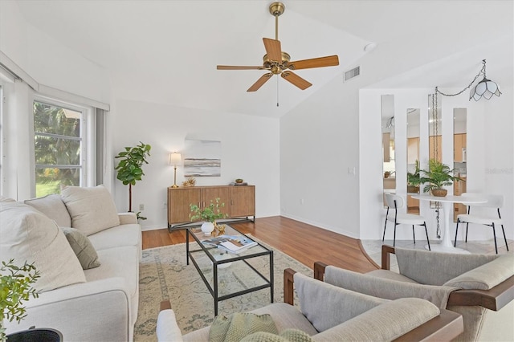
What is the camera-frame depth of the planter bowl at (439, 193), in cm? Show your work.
Edges: (431, 192), (447, 192)
Real size across the line of sight ≈ 23.2 cm
Size in the image = 447 - 431 = 16 px
Focal length ≈ 230 px
Depth = focal length × real size / size in the image = 230 × 23.2 / 16 = 333.5 cm
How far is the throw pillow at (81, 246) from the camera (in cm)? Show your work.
Edges: (71, 227), (93, 268)
Real size across the line of sight ≈ 32.5 cm
Size in the image = √((93 - 71)² + (268 - 227)²) = 47 px
Depth = focal length × real size / size in the image = 230 × 32.5 / 47 = 159.0 cm
